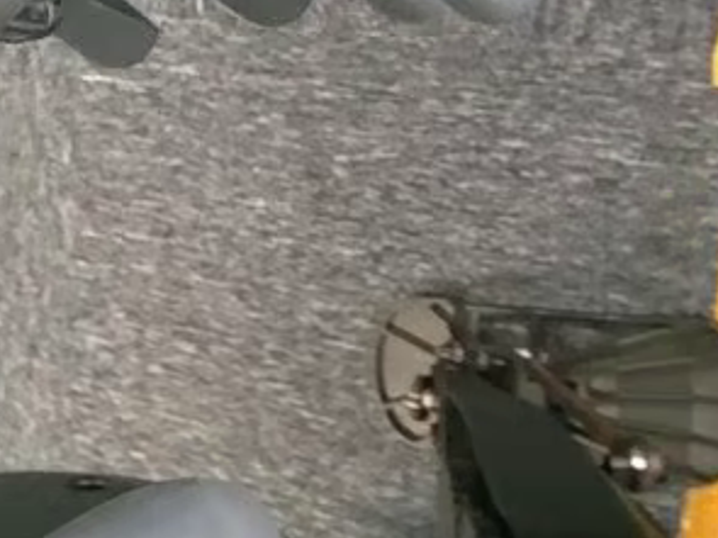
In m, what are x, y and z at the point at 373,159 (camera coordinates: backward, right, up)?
(-0.603, 0.007, 0.063)

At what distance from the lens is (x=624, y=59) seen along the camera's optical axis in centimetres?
53.9

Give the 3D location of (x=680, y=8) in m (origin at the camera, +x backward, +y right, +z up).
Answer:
(-0.525, 0.159, 0.130)

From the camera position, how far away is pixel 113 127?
67.5cm

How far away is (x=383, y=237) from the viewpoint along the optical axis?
1.992 ft

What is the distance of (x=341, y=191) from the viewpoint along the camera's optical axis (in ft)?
2.015

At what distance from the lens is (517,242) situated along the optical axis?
57.6cm

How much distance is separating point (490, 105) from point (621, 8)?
0.084 m

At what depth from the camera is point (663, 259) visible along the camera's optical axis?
1.786ft

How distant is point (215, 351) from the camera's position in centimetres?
66.4

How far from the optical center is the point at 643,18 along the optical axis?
533 millimetres

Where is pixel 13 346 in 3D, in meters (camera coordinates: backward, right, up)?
(-0.734, -0.246, -0.055)

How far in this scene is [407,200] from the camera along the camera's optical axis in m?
0.598
